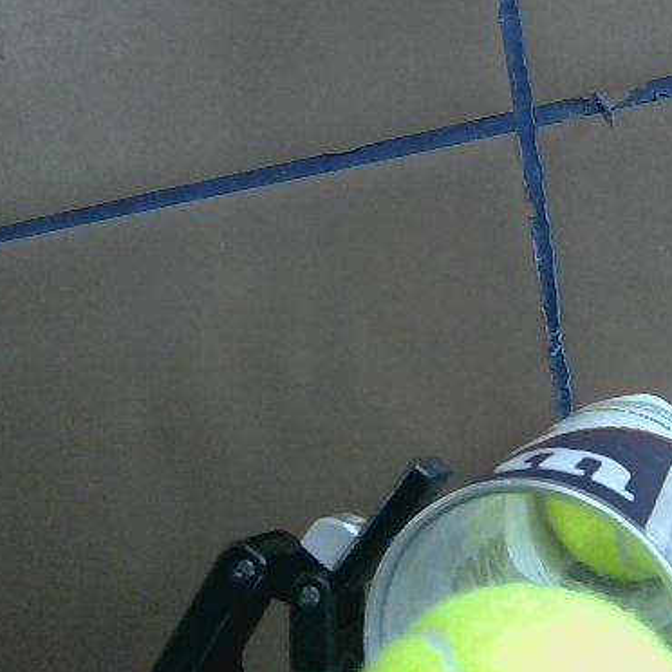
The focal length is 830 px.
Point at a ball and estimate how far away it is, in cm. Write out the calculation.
Position in the image: (512, 651)
Edge pixels: (382, 651), (671, 651)
Size in pixels = 671 − 382 = 289 px
Physical size ≈ 4.9 cm
Distance = focal length × physical size / size in pixels = 830 × 4.9 / 289 = 14.1 cm
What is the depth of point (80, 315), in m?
0.490
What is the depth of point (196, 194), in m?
0.466
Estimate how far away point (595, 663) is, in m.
0.130
